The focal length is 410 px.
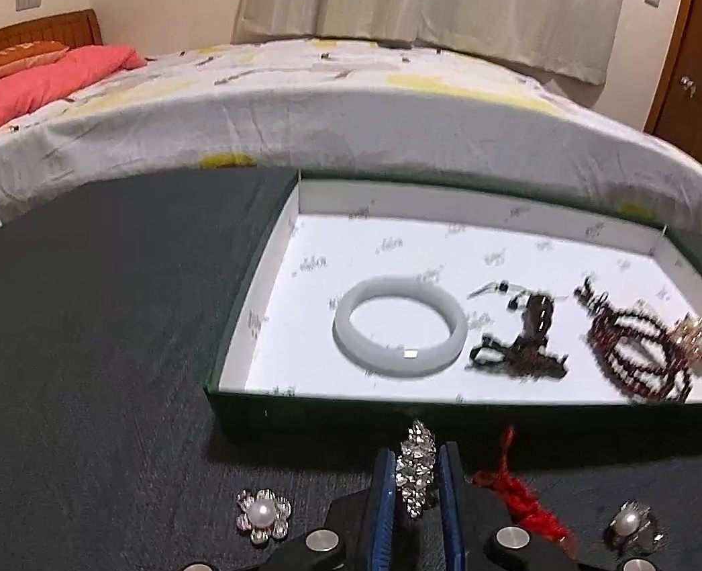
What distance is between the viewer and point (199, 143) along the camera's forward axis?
0.492 metres

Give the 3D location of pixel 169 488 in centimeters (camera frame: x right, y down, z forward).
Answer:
(-7.6, 7.6, 14.0)

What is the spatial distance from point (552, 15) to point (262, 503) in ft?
6.572

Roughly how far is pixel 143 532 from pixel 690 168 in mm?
732

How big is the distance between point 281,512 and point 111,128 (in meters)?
0.576

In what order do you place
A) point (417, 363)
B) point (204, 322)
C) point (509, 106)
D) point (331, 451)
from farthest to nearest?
point (509, 106)
point (204, 322)
point (417, 363)
point (331, 451)

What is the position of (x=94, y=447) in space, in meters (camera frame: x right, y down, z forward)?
(-0.121, 0.066, 0.152)

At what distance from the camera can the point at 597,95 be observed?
162.1 centimetres

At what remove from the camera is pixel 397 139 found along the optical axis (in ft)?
1.578

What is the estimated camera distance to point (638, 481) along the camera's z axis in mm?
137

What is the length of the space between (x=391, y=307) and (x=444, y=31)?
1739 mm

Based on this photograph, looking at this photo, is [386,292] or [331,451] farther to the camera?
[386,292]

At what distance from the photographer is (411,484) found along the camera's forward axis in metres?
0.112

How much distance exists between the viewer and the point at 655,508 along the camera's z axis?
12.5cm

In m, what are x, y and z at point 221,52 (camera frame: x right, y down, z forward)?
(-0.483, -0.836, 1.248)

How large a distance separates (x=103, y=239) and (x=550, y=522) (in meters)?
0.380

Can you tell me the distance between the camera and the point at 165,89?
0.594 meters

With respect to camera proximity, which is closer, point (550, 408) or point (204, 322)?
point (550, 408)

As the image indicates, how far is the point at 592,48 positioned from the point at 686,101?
2.143 ft

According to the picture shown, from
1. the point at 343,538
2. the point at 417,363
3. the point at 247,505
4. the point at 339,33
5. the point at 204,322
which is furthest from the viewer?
the point at 339,33

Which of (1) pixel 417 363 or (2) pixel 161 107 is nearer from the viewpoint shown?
(1) pixel 417 363

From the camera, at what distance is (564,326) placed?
22.2cm

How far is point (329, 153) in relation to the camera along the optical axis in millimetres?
490
